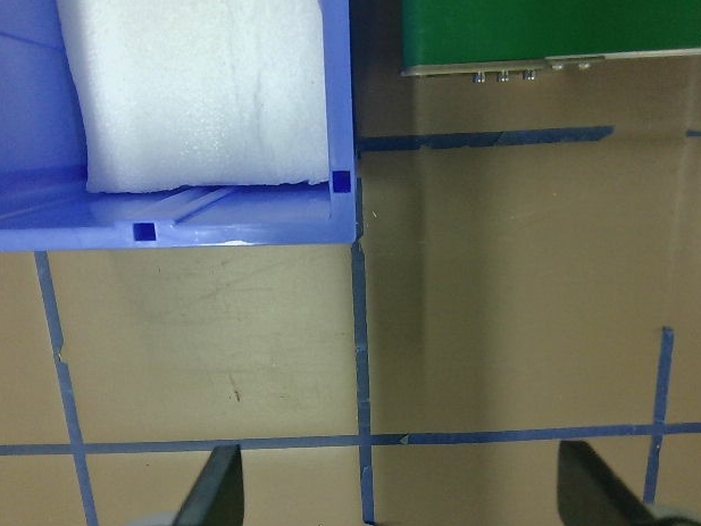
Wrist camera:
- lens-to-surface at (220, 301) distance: 40.9 cm
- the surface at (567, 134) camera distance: 37.3 cm
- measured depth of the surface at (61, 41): 33.6 cm
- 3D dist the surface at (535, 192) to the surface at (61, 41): 33.4 cm
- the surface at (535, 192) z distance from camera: 38.3 cm
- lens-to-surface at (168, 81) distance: 33.7 cm
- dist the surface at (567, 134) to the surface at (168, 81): 27.3 cm
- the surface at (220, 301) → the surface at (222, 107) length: 14.8 cm
